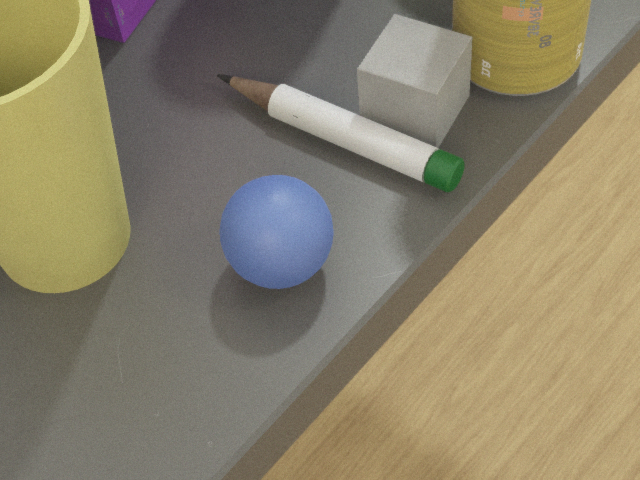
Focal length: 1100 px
closer one (the spot at pixel column 67, row 184, the block at column 415, row 79): spot at pixel column 67, row 184
closer to viewer the ball at column 276, row 231 vs the spot at pixel column 509, row 119: ball at column 276, row 231
real distance the ball at column 276, row 231 to the marker at column 354, row 132 (metres): 0.072
the marker at column 354, row 132 depth (metres): 0.419
